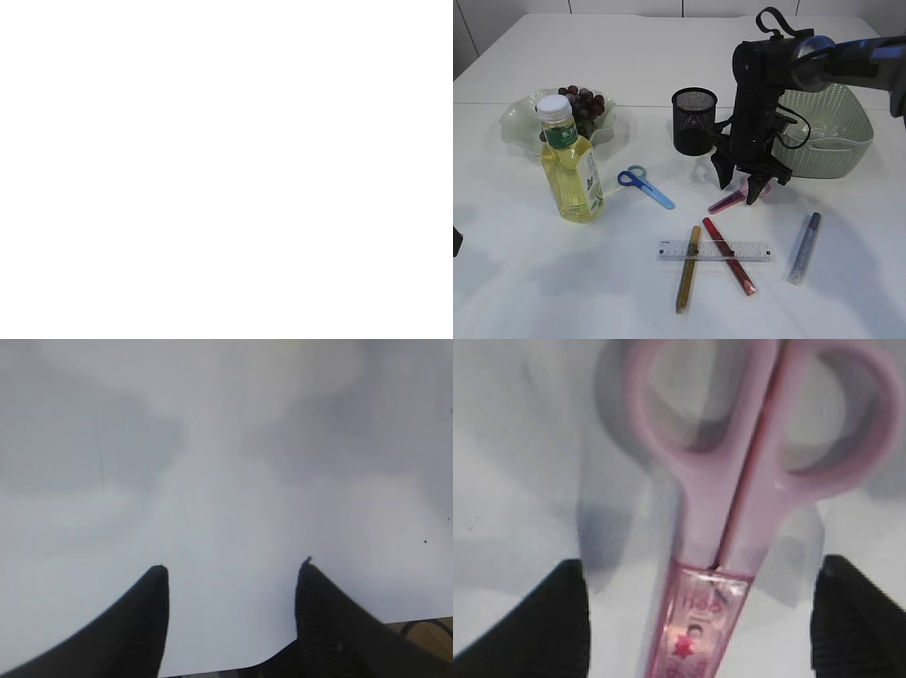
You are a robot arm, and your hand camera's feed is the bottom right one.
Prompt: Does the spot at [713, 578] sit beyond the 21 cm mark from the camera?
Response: no

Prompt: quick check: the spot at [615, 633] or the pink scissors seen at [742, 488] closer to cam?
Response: pink scissors seen at [742, 488]

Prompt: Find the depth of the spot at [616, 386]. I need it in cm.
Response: 10.5

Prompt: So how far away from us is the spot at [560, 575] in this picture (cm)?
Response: 11.0

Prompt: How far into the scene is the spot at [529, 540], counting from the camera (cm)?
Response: 12.4

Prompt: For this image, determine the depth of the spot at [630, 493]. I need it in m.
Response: 0.117

